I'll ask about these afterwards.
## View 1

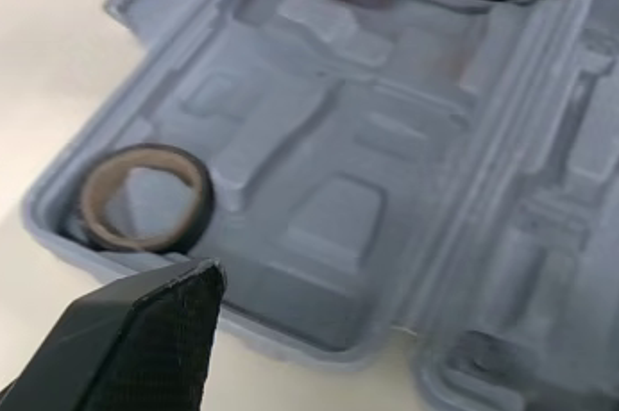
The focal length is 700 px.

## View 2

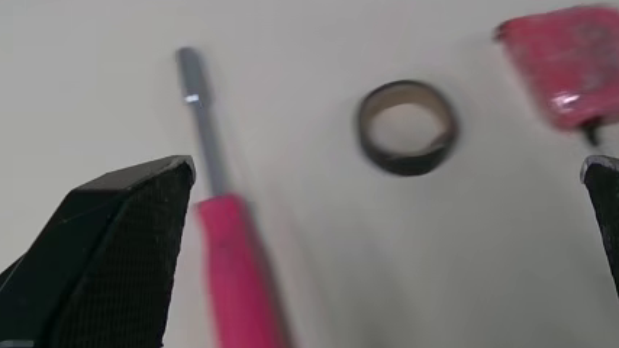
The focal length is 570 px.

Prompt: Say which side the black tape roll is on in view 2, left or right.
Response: right

